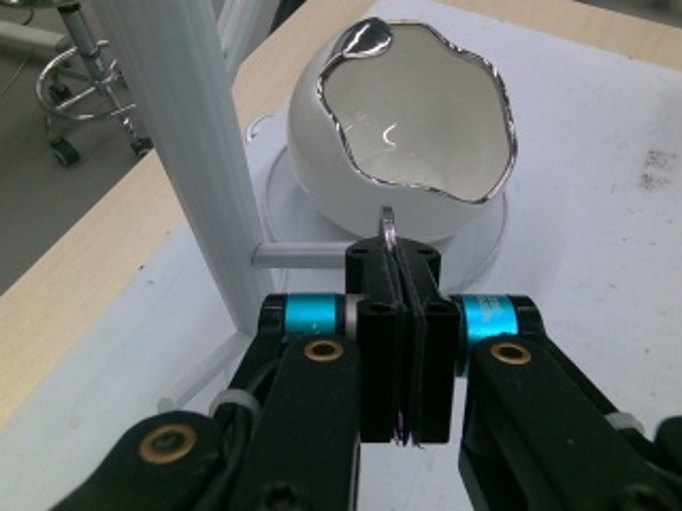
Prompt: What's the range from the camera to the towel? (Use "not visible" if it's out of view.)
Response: not visible

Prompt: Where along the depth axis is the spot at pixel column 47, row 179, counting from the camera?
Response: 1209 mm

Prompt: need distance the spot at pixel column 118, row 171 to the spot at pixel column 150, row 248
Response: 1028 mm

